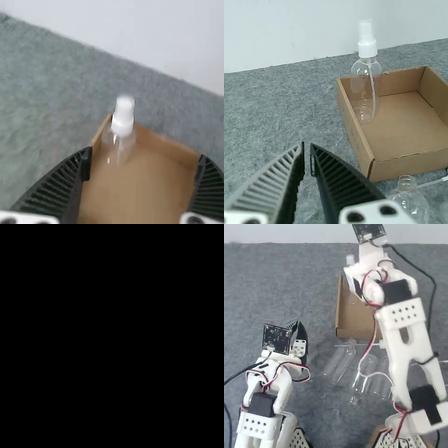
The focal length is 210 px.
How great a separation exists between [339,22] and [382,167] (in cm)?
43.4

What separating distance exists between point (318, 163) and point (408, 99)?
1.188 ft

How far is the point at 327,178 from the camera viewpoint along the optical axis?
0.331 ft

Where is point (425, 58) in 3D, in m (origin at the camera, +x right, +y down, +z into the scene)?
(0.228, -0.137, 0.552)

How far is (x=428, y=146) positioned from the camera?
0.356 metres

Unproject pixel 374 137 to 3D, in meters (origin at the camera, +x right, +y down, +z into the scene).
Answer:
(0.067, 0.044, 0.368)

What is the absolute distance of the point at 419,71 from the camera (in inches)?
16.47

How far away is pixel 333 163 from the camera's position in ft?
0.371

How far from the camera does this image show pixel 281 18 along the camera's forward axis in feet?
1.749

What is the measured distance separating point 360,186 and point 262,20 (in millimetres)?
544

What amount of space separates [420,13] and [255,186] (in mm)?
634

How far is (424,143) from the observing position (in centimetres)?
36.0

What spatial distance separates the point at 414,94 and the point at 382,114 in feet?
0.316

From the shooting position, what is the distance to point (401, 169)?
11.21 inches

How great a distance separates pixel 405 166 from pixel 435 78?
19.7 cm

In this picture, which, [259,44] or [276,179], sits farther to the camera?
[259,44]

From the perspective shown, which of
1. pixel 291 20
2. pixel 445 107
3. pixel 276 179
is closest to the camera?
pixel 276 179

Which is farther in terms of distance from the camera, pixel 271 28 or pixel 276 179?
pixel 271 28

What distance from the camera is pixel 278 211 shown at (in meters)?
0.079

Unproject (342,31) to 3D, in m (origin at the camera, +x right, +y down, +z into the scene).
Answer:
(0.016, -0.224, 0.586)

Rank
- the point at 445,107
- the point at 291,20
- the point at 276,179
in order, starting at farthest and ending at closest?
the point at 291,20, the point at 445,107, the point at 276,179

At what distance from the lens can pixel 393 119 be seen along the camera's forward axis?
397mm
